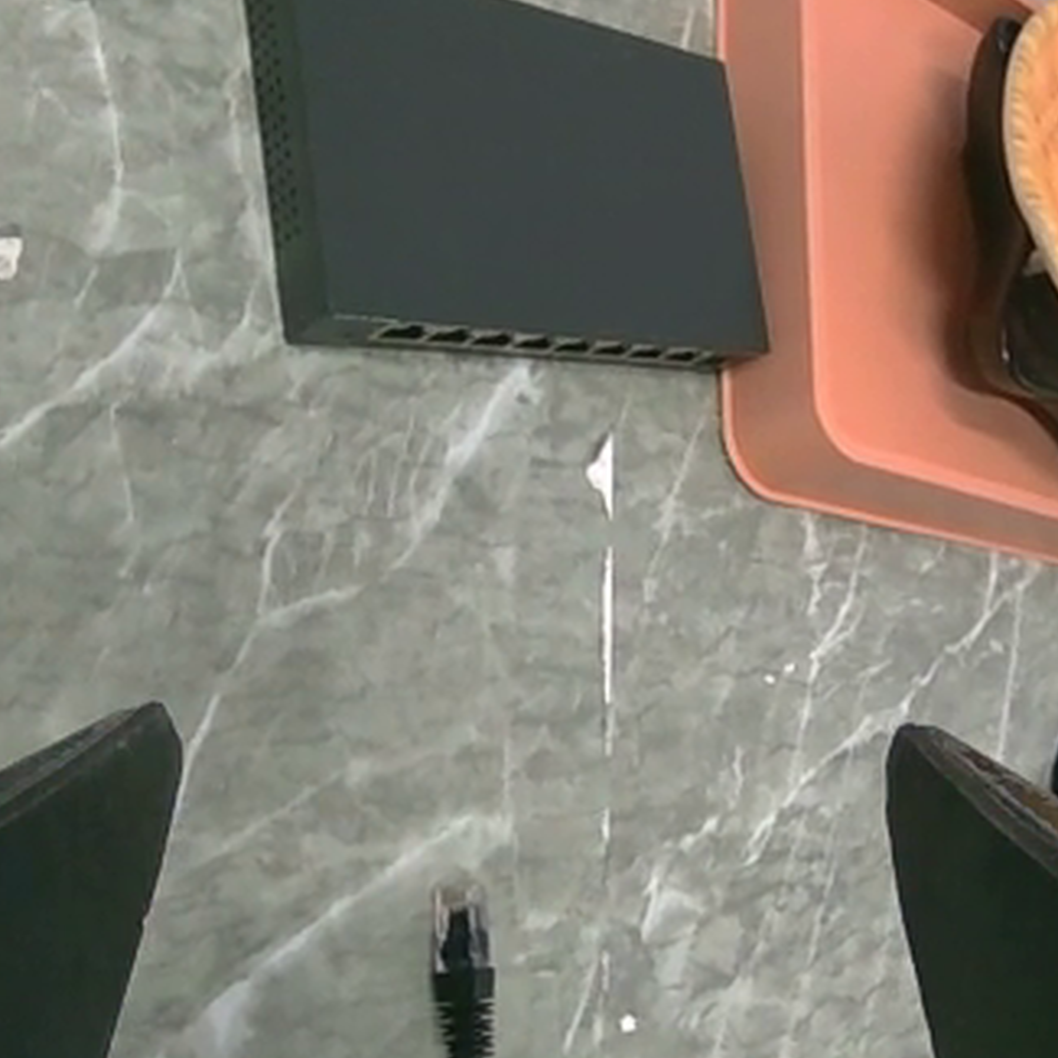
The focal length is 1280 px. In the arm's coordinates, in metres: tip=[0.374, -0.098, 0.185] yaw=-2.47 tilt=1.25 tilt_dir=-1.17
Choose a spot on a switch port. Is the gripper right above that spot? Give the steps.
Switch port: at (512, 336)
Going straight down, the gripper lands at: (65, 833)
Error right in the image ≈ 0.094 m
Error up in the image ≈ 0.140 m
Image right, in the arm's axes = (cos(yaw), sin(yaw)) = (cos(-2.47), sin(-2.47)) = (-0.783, -0.622)
Image up, in the arm's axes = (-sin(yaw), cos(yaw)) = (0.622, -0.783)
Move = error right × image right + error up × image up = 0.094 × (-0.783, -0.622) + 0.140 × (0.622, -0.783) = (0.013, -0.168) m
New position = tip + move = (0.374, -0.098) + (0.013, -0.168) = (0.387, -0.266) m
Distance to move = √(0.013² + (-0.168)²) = 0.169 m
Lined up (within 0.02 m)? 0.169 ≥ 0.02, so no
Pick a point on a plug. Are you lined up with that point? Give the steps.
Plug: at (457, 935)
Going straight down, the gripper lands at: (65, 833)
Error right in the image ≈ 0.100 m
Error up in the image ≈ -0.018 m
Image right, in the arm's axes = (cos(yaw), sin(yaw)) = (cos(-2.47), sin(-2.47)) = (-0.783, -0.622)
Image up, in the arm's axes = (-sin(yaw), cos(yaw)) = (0.622, -0.783)
Move = error right × image right + error up × image up = 0.100 × (-0.783, -0.622) + (-0.018) × (0.622, -0.783) = (-0.089, -0.048) m
New position = tip + move = (0.374, -0.098) + (-0.089, -0.048) = (0.285, -0.146) m
Distance to move = √((-0.089)² + (-0.048)²) = 0.101 m
Lined up (within 0.02 m)? 0.101 ≥ 0.02, so no
